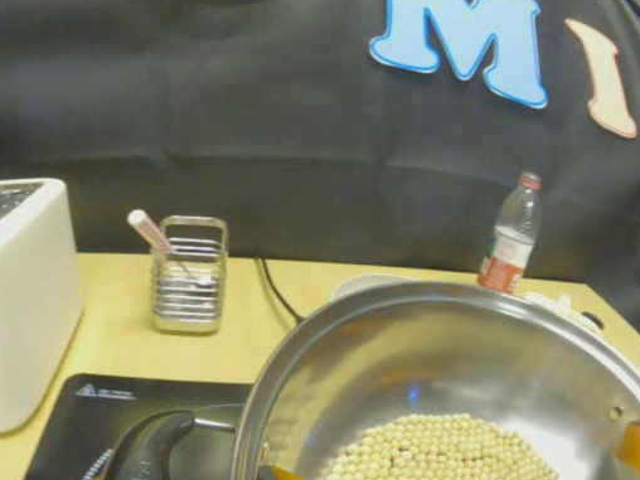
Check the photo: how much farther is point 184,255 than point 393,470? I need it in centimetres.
19.6
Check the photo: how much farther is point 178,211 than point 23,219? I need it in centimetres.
31.4
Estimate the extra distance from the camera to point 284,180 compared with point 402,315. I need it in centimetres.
35.2
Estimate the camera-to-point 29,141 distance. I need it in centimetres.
43.9
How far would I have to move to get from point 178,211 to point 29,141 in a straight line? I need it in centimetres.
24.9
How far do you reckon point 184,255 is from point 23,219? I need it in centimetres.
17.8
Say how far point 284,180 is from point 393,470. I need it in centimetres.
47.5
